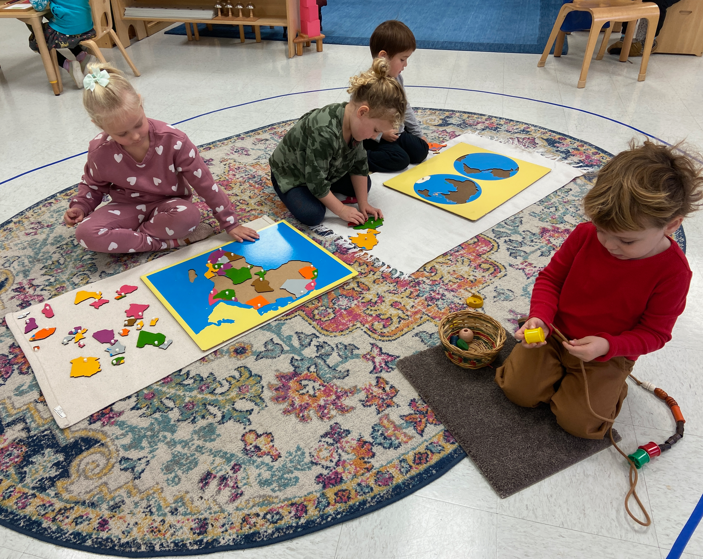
Between the wicker basket and the yellow puzzle board at column 256, row 257, the one that lies farther from the camera is the yellow puzzle board.
Of the spot at pixel column 140, row 164 and the spot at pixel column 257, row 377, the camera is closer to the spot at pixel column 257, row 377.
The z-distance from the camera to the spot at pixel column 99, row 176 is 1.9 metres.
